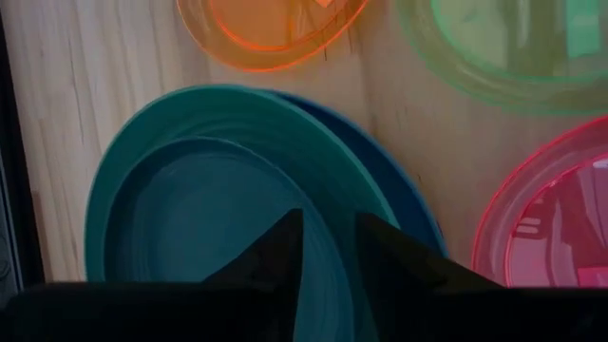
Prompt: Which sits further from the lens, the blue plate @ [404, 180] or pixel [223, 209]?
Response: Pixel [223, 209]

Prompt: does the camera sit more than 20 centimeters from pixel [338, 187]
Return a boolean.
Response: False

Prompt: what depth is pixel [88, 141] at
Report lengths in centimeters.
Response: 28.9 centimeters

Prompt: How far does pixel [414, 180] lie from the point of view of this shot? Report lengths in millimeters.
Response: 179 millimeters

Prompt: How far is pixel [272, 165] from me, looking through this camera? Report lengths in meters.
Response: 0.176 meters

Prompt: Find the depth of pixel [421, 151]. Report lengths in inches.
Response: 7.0 inches

